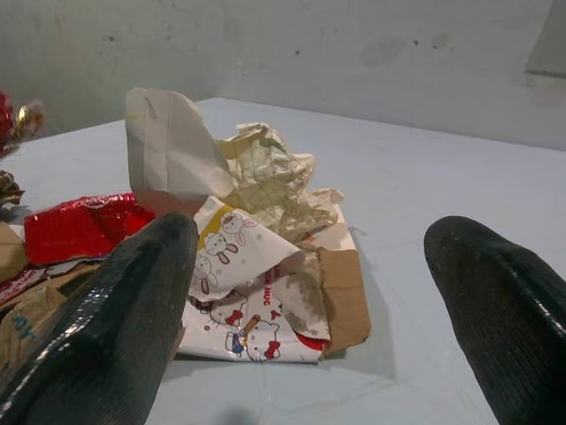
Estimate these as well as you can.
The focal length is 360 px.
Tell me the distance from the viewpoint to the surface at <284, 153>.
A. 138 millimetres
B. 279 millimetres
C. 196 millimetres

B

What depth would a depth sensor at the camera report for the surface at <291, 237>?
A. 288 millimetres
B. 147 millimetres
C. 75 millimetres
D. 563 millimetres

A

Kindly provide the distance between the surface at <268, 159> and the surface at <291, 237>.
A. 121 millimetres
B. 34 millimetres
C. 64 millimetres
D. 18 millimetres

C

